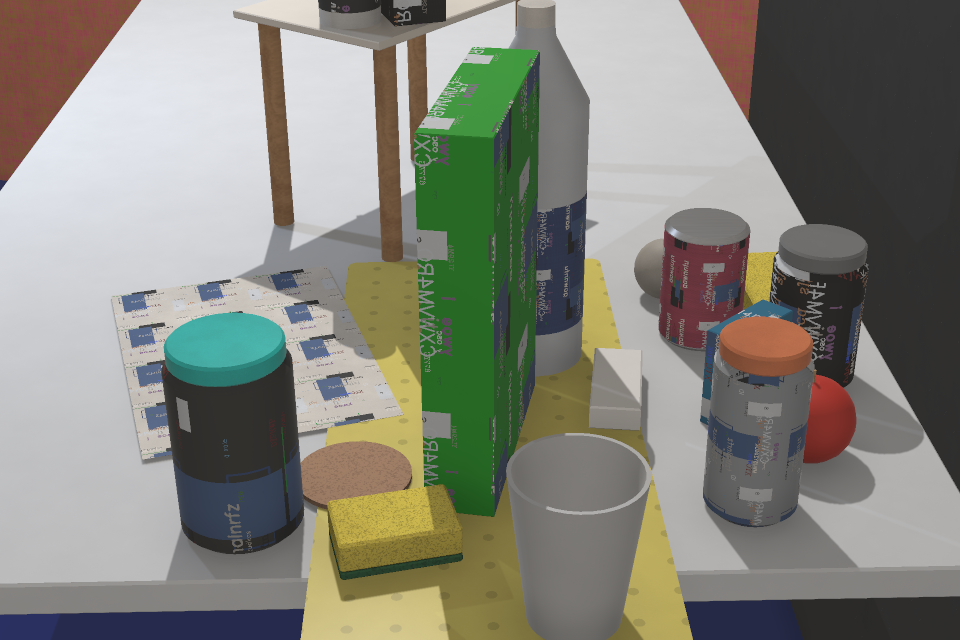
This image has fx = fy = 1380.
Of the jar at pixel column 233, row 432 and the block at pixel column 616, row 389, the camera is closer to the jar.
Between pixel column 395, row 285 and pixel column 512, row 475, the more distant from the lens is pixel column 395, row 285.
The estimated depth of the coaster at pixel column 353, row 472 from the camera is 105 cm.
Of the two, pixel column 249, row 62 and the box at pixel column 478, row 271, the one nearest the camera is the box at pixel column 478, row 271.
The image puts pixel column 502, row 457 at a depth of 102 cm.
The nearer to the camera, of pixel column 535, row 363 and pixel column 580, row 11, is pixel column 535, row 363.
